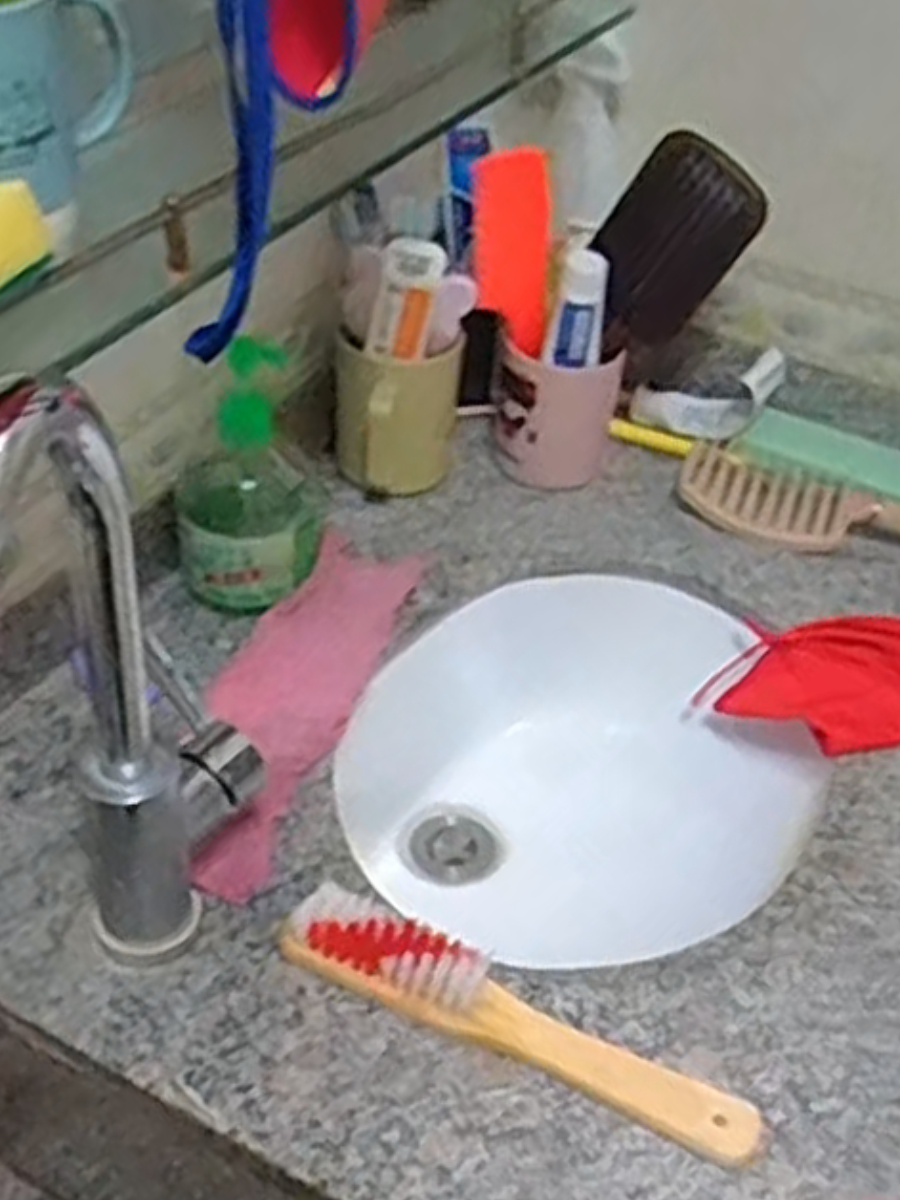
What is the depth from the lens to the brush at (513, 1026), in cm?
61.9
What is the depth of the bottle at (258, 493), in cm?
79.3
